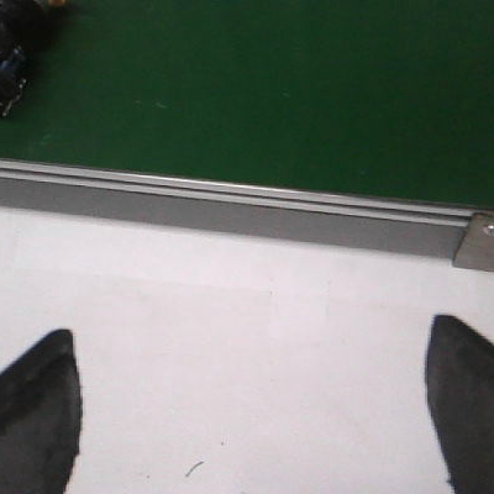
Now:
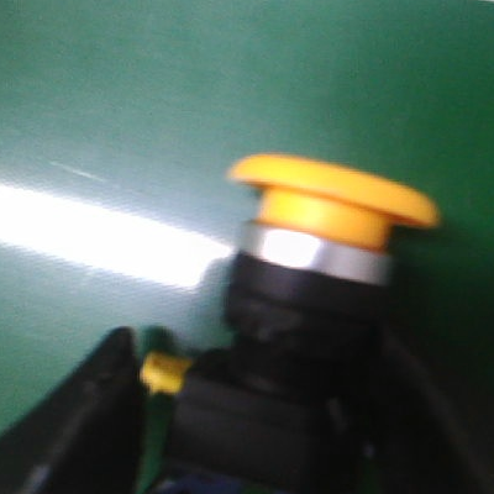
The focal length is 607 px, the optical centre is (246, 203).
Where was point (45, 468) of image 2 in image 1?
on the gripper
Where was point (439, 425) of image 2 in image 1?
on the gripper
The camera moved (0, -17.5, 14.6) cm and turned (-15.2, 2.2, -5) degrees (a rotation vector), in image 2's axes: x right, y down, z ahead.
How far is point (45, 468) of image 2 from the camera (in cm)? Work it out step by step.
Match in image 1: it moves with the camera, so can't triangulate
Estimated depth: about 6.9 cm
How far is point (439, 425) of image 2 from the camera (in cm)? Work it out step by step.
Match in image 1: it moves with the camera, so can't triangulate
Estimated depth: about 7.8 cm
